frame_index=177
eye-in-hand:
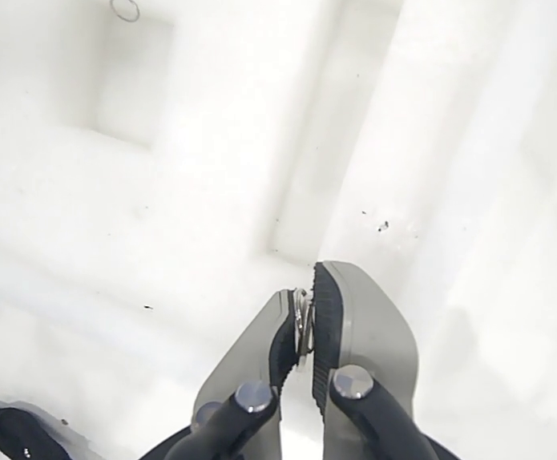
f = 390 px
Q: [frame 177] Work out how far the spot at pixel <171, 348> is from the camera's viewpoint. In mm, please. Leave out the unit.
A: 149
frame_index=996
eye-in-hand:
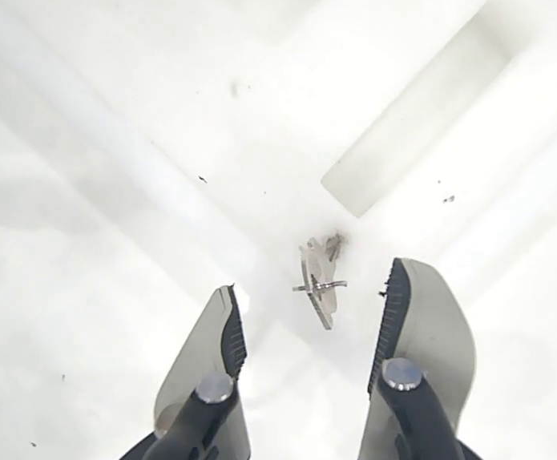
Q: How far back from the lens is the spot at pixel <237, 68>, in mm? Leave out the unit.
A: 158
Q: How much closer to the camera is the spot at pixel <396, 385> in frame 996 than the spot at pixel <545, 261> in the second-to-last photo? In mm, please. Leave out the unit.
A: 61
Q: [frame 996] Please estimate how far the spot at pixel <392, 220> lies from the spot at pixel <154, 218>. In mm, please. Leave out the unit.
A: 115
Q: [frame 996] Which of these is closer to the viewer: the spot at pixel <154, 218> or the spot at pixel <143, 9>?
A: spot at pixel <143, 9>
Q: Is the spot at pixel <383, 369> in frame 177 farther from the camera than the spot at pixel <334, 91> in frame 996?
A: No
